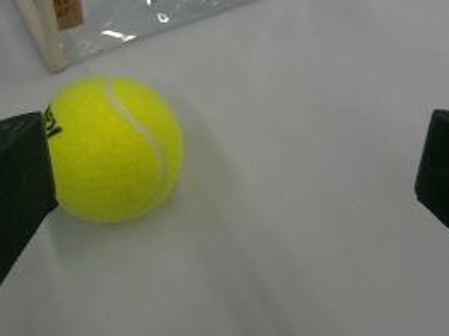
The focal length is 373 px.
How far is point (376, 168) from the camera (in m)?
0.21
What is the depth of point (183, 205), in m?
0.20
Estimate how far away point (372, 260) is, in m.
0.18
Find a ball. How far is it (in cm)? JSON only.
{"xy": [111, 149], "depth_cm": 14.4}
